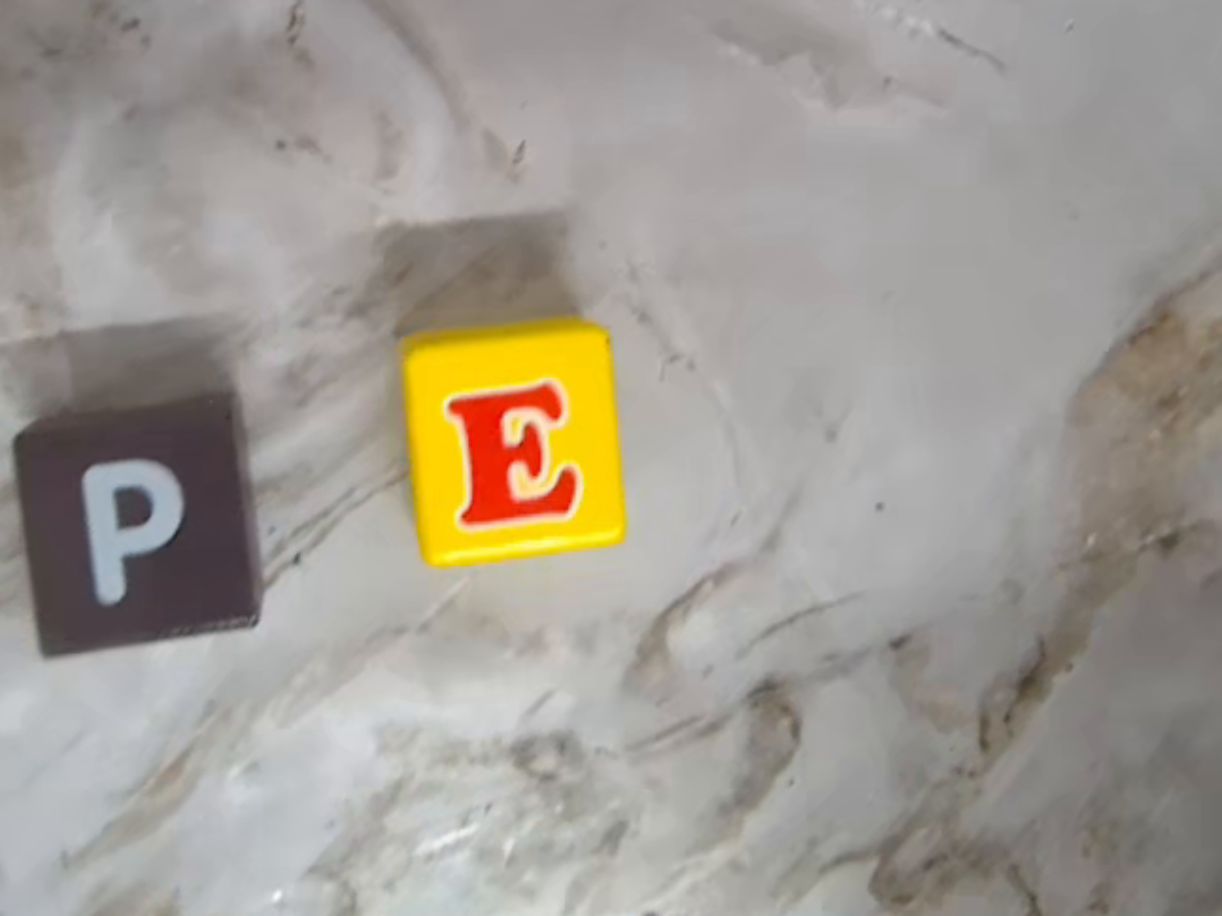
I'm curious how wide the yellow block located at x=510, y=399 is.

2.9 centimetres.

